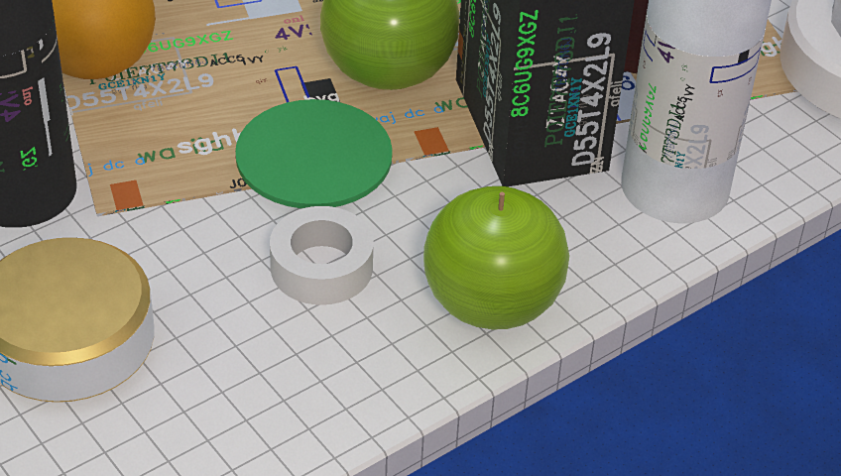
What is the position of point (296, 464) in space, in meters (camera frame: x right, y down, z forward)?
(-0.058, 0.106, 0.838)

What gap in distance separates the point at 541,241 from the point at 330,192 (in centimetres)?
14.7

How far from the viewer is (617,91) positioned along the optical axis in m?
0.947

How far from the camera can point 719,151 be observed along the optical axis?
932 mm

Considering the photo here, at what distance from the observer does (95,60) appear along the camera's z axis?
3.262ft

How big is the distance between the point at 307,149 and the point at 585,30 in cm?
17.4

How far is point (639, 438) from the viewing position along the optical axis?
5.572 feet

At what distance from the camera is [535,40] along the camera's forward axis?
35.71 inches

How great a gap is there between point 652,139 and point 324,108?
19.3cm

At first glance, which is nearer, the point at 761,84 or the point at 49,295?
the point at 49,295

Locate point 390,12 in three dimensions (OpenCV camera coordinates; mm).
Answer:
(-17, -124, 980)

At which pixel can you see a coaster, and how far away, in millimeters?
(313,154), 984 millimeters

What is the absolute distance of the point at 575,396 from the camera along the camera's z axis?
1.734m

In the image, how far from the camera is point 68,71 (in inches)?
39.58

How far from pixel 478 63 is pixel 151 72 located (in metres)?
0.195

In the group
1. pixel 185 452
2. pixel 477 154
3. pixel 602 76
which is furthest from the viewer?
pixel 477 154

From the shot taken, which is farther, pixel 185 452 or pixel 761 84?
pixel 761 84

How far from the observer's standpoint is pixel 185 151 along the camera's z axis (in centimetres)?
98.8
